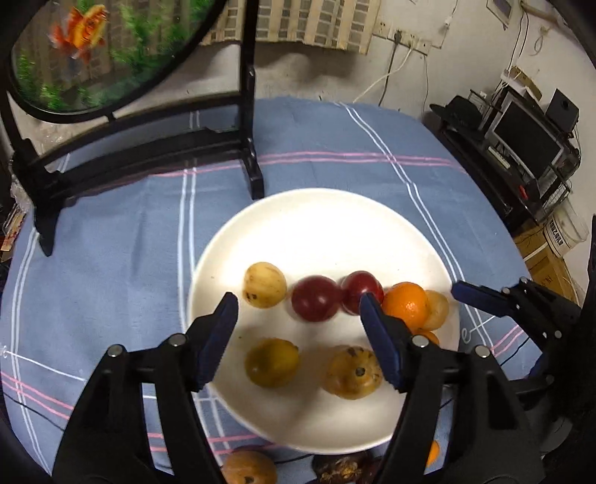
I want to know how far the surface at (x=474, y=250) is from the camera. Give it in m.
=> about 0.264 metres
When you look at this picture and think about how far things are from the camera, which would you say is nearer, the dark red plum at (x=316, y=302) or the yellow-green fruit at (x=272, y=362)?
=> the yellow-green fruit
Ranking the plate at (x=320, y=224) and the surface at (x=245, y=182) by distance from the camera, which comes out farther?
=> the surface at (x=245, y=182)
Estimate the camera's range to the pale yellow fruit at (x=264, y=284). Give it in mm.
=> about 180 millimetres
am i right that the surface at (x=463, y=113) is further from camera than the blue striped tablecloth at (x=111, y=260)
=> yes
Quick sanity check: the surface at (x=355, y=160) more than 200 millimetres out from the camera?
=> yes
